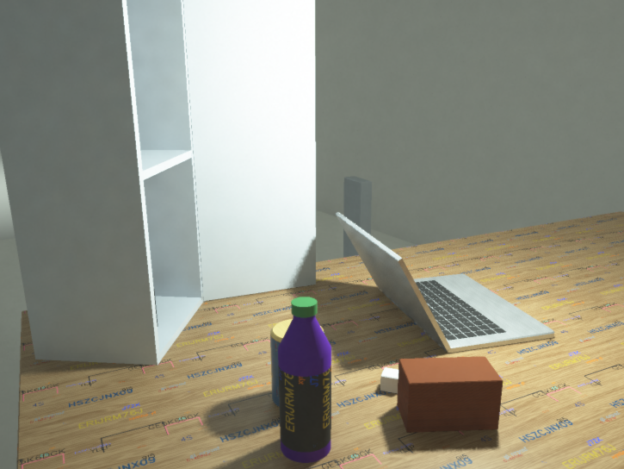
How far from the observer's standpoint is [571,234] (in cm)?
159.4

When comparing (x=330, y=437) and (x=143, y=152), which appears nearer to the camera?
(x=330, y=437)

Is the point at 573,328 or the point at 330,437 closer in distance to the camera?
the point at 330,437

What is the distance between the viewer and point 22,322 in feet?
3.429

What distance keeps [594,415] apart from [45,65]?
892mm

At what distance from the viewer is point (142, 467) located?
65.3 cm

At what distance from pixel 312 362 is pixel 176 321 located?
18.24 inches

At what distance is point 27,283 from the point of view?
0.868m

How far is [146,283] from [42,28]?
38.4 cm

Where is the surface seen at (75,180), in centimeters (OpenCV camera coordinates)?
(-34.8, -7.9, 81.3)

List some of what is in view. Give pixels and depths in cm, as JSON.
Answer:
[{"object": "laptop", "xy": [447, 300], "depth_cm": 110.1}, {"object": "block", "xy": [389, 380], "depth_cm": 80.0}, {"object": "bottle", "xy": [305, 385], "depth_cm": 63.1}]

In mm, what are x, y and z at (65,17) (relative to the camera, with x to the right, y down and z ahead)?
(-333, -293, 750)

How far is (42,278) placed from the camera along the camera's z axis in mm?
863

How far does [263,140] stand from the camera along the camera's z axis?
1091 mm

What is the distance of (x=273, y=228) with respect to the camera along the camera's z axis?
1.146 m

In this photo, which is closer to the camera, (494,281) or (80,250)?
(80,250)

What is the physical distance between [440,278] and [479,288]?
91mm

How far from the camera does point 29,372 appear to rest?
864 mm
